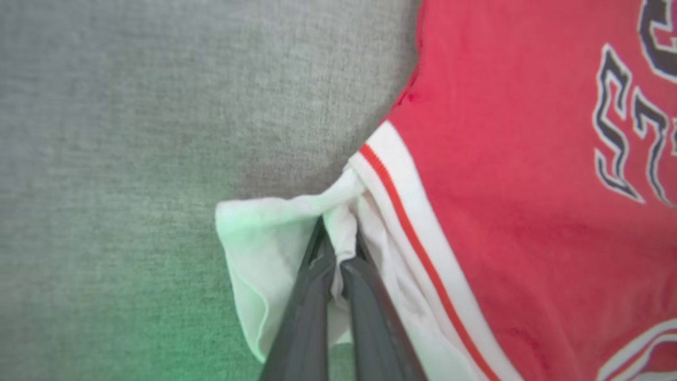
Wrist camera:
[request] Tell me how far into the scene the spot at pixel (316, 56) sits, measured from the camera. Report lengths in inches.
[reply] 3.7
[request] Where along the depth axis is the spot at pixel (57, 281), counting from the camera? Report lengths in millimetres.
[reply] 79
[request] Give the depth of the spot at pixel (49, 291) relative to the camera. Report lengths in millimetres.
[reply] 79
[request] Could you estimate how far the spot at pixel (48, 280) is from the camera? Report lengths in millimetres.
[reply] 79
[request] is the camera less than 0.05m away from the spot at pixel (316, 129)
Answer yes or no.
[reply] No
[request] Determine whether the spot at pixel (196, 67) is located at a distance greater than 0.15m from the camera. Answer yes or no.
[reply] No
